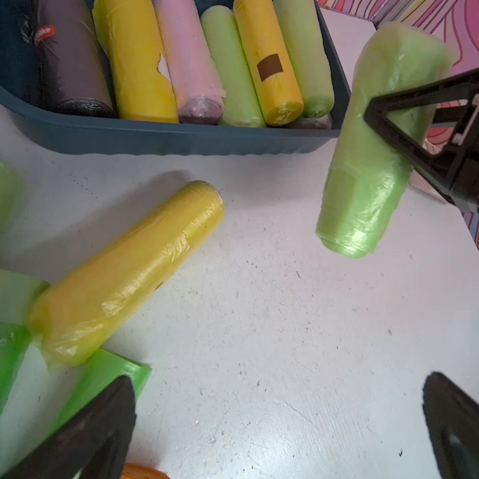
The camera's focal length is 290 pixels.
The along-axis distance from the fingertips to the yellow roll near x=133, y=274 works out to 10.6 cm.
In the photo, the yellow roll near x=133, y=274 is found to the left of the gripper.
